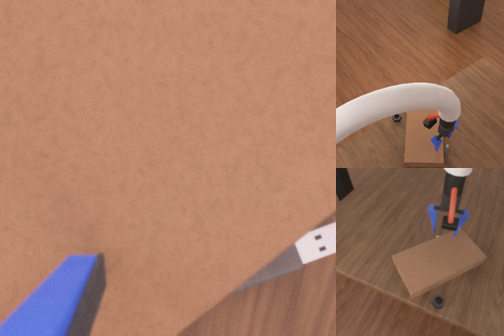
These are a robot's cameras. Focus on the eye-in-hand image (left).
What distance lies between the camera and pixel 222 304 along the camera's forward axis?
0.147 metres

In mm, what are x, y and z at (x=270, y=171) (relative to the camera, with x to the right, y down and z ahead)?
(19, 1, 95)

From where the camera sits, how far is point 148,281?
104mm

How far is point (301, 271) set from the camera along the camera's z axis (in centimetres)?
14.2

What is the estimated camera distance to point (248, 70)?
89 mm

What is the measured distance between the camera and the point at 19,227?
10.2cm

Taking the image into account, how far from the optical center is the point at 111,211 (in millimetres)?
100

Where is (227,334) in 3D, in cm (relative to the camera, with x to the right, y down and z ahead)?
(1.8, 4.9, 15.0)

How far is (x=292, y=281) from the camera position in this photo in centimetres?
14.3

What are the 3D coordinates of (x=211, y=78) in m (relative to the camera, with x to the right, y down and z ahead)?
(0.008, -0.016, 0.090)

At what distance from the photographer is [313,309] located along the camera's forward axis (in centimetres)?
14.5

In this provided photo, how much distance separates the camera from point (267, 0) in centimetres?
8.5
